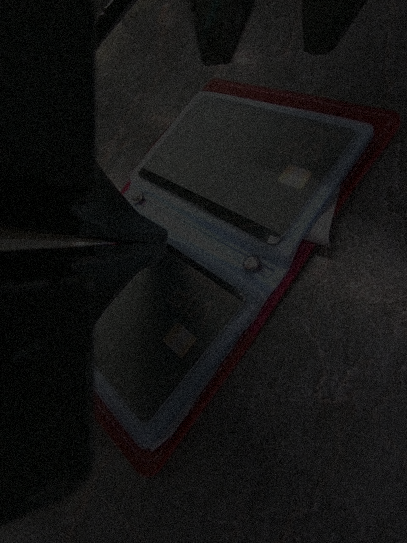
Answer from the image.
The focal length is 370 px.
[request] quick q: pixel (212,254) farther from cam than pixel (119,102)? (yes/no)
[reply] no
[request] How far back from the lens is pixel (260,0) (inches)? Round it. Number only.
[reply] 8
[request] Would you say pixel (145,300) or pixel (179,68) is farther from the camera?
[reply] pixel (179,68)
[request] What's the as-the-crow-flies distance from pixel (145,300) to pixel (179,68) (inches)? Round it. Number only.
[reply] 6
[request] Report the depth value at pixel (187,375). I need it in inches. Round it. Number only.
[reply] 5
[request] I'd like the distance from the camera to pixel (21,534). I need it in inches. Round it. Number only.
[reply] 5
